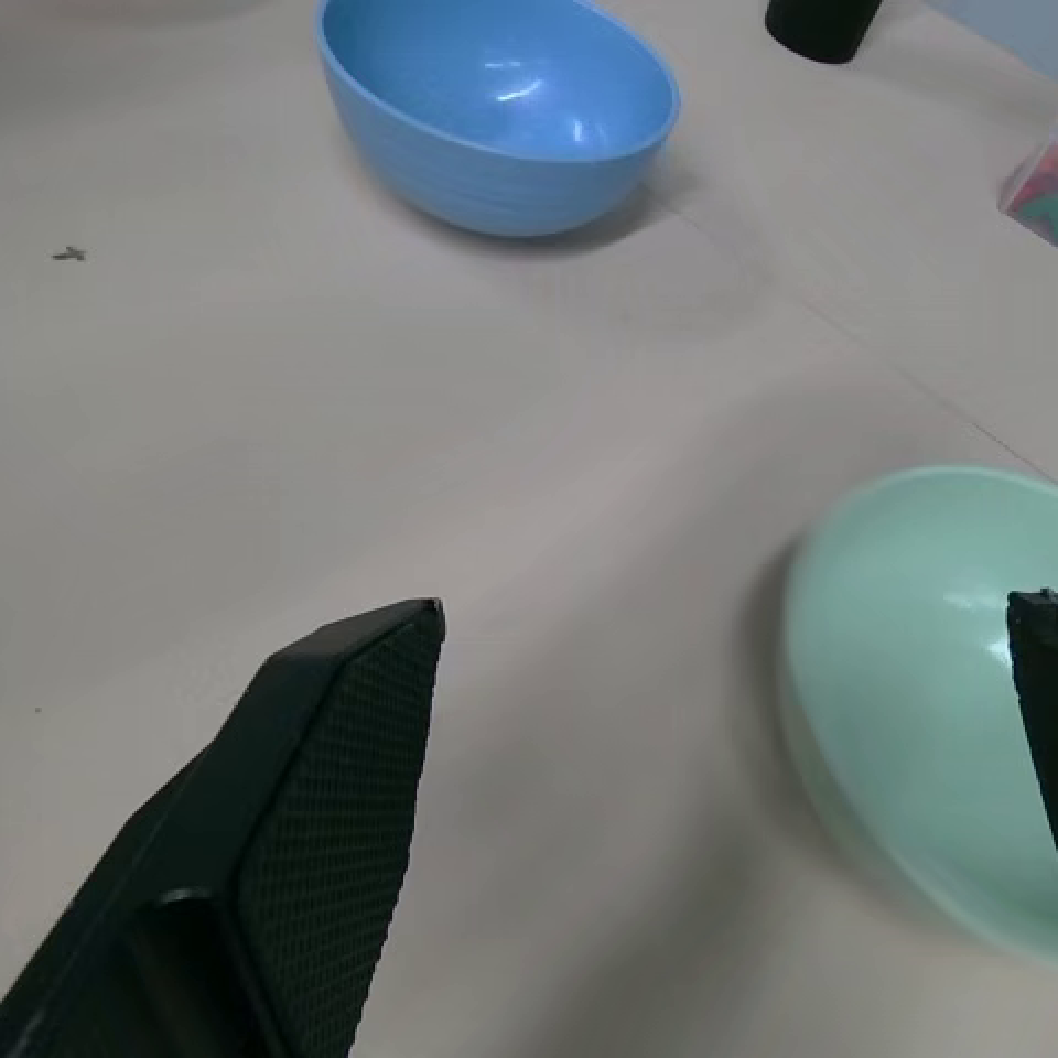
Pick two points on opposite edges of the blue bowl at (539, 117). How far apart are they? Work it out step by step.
Actual size ≈ 12.0 cm
Edges: (342, 117), (675, 117)
Size in pixels = 675 - 342 = 333 px
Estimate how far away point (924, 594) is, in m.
0.277
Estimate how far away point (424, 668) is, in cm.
9.7
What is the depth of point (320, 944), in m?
0.068
